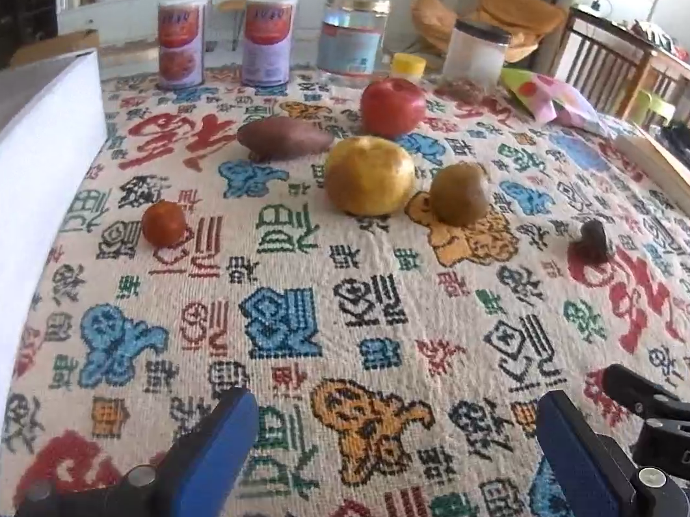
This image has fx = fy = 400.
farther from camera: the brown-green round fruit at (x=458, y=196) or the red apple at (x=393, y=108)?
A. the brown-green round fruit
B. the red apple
B
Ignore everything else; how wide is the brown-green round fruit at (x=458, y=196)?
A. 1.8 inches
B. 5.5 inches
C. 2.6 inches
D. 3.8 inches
A
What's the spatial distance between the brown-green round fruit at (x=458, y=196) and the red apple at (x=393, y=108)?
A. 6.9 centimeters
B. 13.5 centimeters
B
